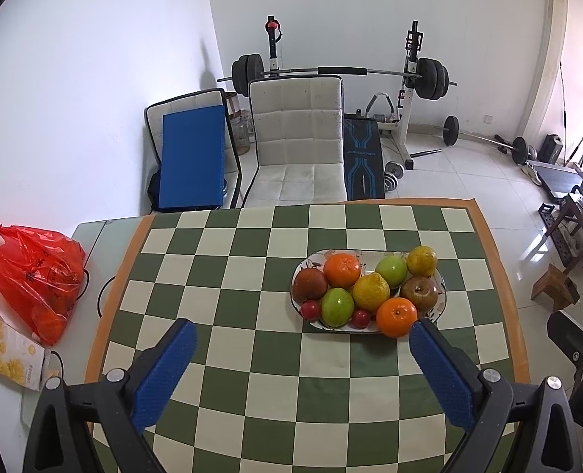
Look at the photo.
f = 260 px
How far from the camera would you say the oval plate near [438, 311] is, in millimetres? The camera is 377 mm from the oval plate near [438, 311].
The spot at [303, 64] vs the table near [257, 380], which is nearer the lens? The nearer one is the table near [257, 380].
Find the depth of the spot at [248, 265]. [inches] Depth: 19.9 in.
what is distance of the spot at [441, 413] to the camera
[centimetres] It's 28.9 cm away.
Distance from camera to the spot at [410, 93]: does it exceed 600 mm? yes
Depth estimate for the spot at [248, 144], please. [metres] It's about 2.119 m away.
